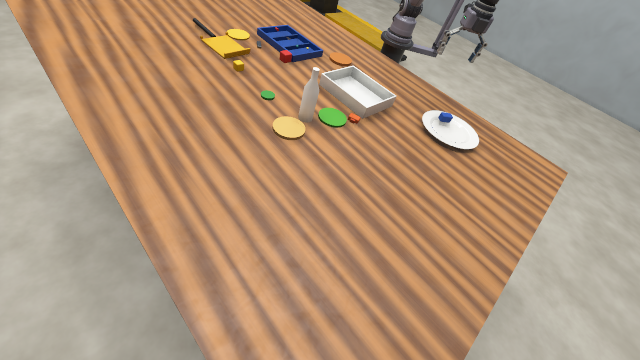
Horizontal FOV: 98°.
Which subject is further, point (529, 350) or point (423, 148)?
point (529, 350)

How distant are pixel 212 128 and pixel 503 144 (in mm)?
996

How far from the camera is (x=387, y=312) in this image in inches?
20.29

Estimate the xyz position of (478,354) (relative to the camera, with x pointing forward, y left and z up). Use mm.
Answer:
(1354, -772, -850)

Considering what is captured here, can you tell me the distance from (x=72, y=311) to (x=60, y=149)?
3.209 ft

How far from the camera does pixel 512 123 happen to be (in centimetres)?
308.7

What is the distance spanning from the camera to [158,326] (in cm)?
114.1

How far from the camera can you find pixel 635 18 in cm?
343.5

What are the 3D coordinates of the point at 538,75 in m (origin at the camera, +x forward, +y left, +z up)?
(4.324, -3.402, 1.627)

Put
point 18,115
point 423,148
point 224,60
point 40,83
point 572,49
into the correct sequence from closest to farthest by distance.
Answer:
point 423,148 < point 224,60 < point 18,115 < point 40,83 < point 572,49

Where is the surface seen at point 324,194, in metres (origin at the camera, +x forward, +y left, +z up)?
(0.669, -0.011, -0.035)

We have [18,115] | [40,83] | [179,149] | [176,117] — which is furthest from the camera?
[40,83]

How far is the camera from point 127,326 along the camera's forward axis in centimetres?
111.8

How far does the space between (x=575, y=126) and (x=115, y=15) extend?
4.574m

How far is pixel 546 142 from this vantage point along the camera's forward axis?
297.0cm

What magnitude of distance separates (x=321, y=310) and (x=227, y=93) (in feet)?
2.204

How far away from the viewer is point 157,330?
113.1 centimetres

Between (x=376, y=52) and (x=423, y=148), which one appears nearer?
(x=423, y=148)

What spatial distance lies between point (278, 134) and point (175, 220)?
0.346 m

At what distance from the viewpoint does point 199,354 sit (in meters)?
1.110

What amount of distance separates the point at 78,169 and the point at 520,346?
253.1 centimetres

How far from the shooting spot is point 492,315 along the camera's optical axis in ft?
4.942
